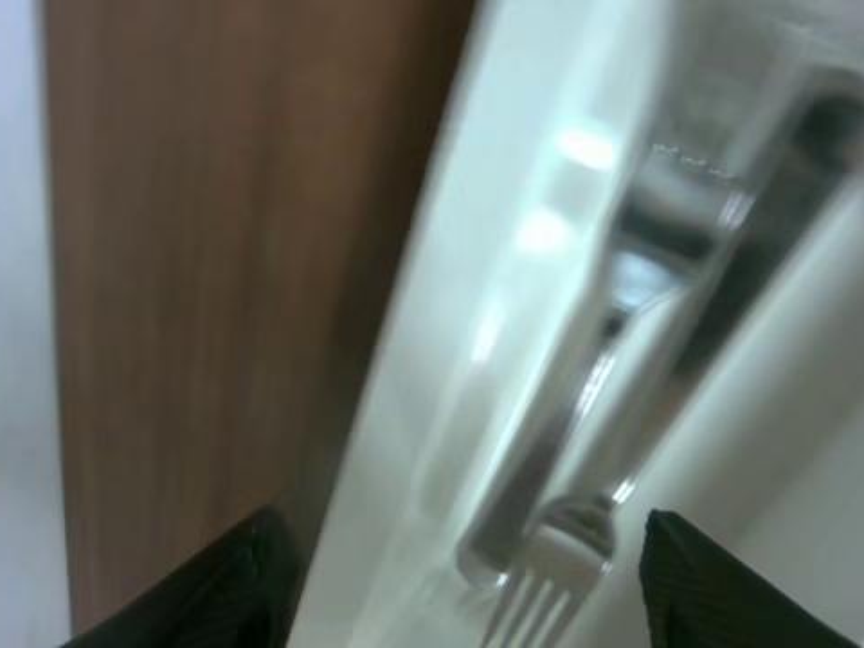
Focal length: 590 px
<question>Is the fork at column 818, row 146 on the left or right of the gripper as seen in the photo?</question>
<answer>right</answer>
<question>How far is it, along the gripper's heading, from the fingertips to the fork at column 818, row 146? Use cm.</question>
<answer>5.5 centimeters</answer>
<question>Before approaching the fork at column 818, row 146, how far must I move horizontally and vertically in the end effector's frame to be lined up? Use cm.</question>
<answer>right: 7.5 centimeters and up: 5.4 centimeters</answer>
